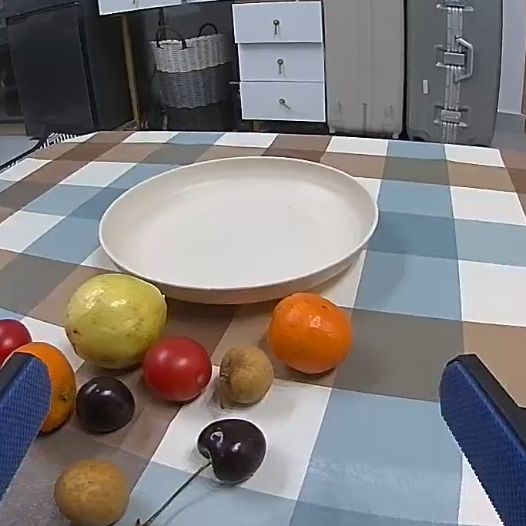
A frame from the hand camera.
Is the small red tomato @ <174, 363> small enough across to fit a 2.4 inches opening? Yes.
Quick one: depth of the round cream plate @ <229, 228>? 14.1 inches.
Roughly how far is the small red tomato @ <174, 363> from the round cream plate @ <229, 228> in the actual scene? 6.5 inches.
What's the z-distance of the small red tomato @ <174, 363> from the camera? 8.1 inches.
